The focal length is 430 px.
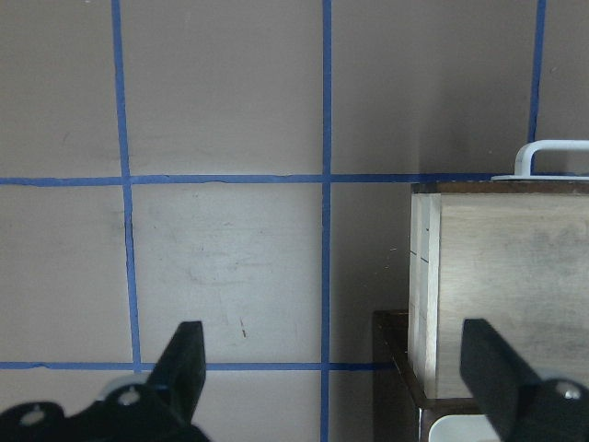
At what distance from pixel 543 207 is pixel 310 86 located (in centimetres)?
27.3

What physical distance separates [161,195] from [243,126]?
5.03 inches

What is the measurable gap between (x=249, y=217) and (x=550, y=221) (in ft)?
1.033

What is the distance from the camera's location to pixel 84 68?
1.613 feet

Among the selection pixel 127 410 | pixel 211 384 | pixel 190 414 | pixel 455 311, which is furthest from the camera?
pixel 211 384

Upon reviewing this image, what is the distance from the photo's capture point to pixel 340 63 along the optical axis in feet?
1.604

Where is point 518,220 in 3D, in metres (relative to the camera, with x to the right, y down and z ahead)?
(0.198, 0.001, 0.393)

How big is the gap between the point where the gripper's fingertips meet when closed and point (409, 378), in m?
0.239

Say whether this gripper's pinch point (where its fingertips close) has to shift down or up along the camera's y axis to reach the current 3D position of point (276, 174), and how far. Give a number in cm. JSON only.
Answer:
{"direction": "up", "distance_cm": 9.2}

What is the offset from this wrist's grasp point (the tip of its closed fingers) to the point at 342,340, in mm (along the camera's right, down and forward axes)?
(39, 112, 378)

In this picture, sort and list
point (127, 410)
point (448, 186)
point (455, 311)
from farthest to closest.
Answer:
point (455, 311) → point (448, 186) → point (127, 410)

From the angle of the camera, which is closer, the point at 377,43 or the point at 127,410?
the point at 127,410

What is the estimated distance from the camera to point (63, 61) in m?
0.491

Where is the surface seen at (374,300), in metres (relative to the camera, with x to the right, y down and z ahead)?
(0.088, 0.100, 0.529)

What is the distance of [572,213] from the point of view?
0.391 m

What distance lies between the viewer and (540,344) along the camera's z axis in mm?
401

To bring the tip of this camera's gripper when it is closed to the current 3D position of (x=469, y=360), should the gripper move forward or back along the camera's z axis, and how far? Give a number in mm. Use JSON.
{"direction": "back", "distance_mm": 23}

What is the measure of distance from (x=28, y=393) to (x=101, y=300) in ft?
0.532

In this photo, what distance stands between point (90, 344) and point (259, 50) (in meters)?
0.415

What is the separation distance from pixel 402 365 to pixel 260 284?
0.206 m

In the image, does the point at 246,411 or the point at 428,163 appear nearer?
the point at 428,163

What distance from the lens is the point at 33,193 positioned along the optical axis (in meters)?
0.513

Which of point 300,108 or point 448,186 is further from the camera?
point 300,108

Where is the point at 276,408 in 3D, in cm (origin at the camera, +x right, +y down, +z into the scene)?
(-3.3, 24.2, 55.1)

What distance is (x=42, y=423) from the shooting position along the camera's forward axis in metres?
0.090

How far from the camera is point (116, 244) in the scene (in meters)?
0.521

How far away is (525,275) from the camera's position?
1.297 ft
